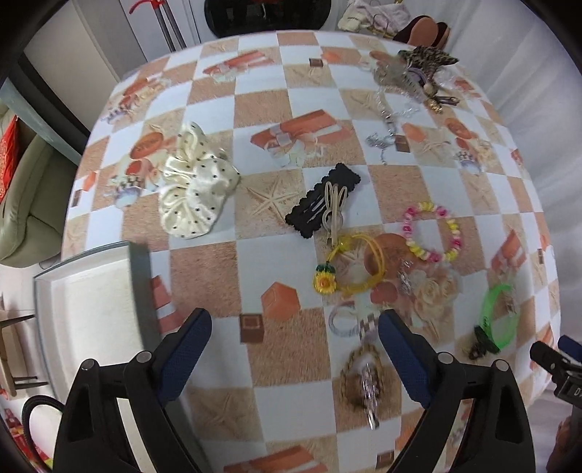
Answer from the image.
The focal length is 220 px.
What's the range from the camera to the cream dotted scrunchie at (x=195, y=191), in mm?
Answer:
163 millimeters
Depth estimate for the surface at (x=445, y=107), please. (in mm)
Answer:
240 millimeters
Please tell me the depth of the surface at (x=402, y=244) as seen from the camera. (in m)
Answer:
0.191 meters
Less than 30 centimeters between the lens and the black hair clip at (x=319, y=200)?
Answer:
yes
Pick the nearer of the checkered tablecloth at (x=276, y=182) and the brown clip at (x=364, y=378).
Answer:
the brown clip
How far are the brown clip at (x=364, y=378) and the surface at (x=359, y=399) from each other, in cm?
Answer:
2.3 centimeters
